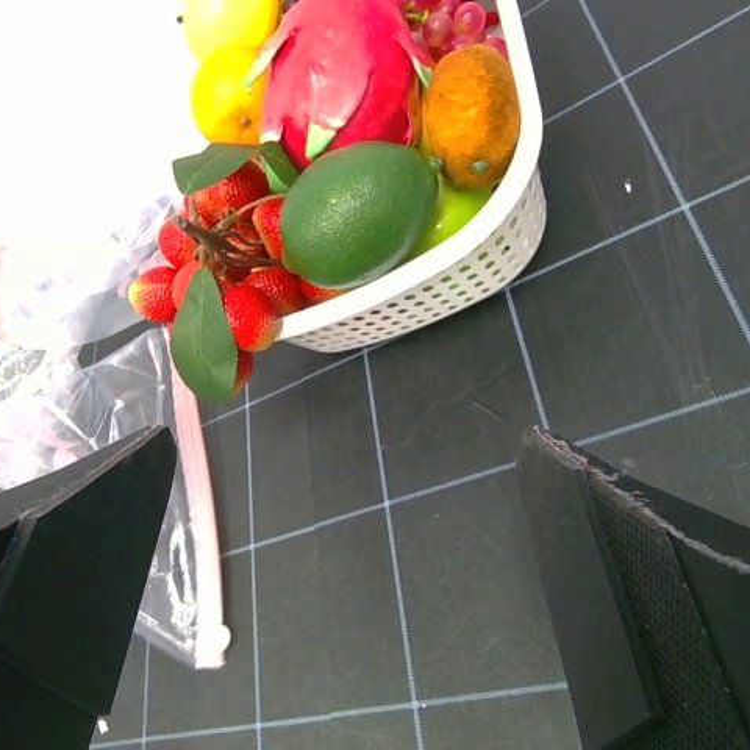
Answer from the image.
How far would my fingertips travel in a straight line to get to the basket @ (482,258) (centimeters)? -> About 20.4 centimeters
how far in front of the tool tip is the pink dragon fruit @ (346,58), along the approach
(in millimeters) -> About 241 millimeters
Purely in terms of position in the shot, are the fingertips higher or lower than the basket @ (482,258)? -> Lower
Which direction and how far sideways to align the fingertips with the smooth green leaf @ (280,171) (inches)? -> 1.5 inches left
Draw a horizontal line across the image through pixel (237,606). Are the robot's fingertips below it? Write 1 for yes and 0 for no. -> 0
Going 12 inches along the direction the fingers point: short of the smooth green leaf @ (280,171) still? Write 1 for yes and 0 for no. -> 0
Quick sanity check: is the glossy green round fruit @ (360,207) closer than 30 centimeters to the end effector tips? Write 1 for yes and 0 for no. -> 1
